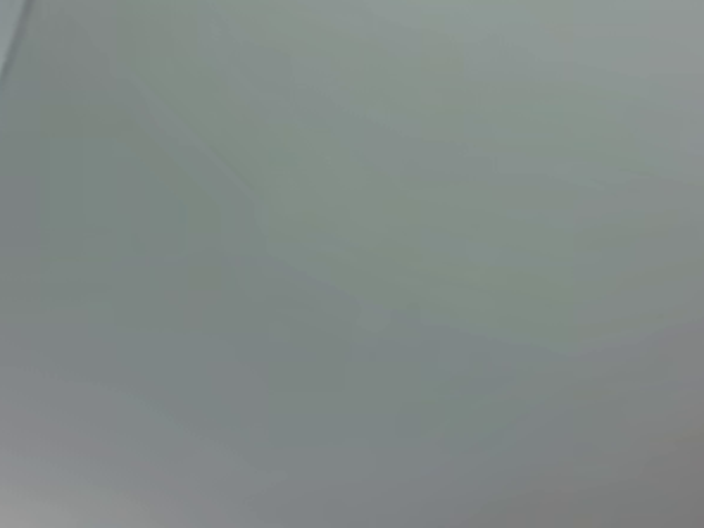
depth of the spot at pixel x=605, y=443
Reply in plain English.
Seen from the camera, the spot at pixel x=605, y=443 lies at a depth of 0.185 m.

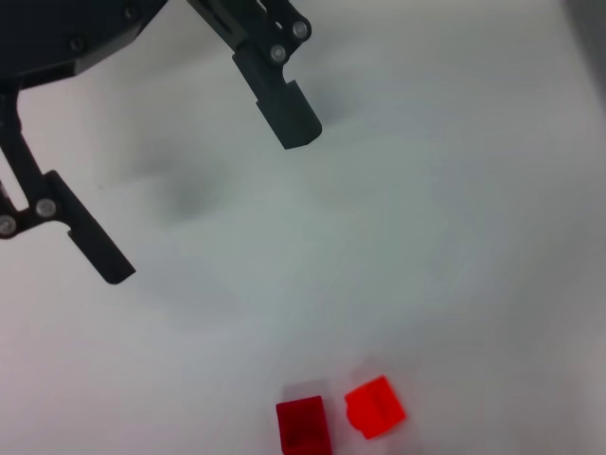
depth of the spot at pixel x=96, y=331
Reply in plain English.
Seen from the camera, the spot at pixel x=96, y=331 lies at a depth of 0.203 m.

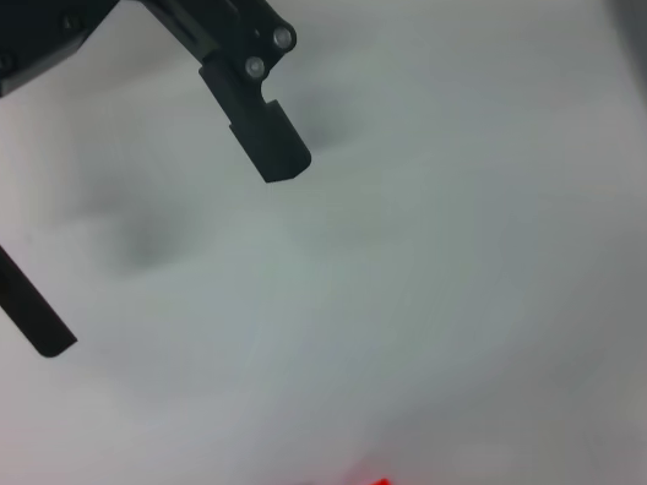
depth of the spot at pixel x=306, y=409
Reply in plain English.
Seen from the camera, the spot at pixel x=306, y=409 lies at a depth of 0.204 m.

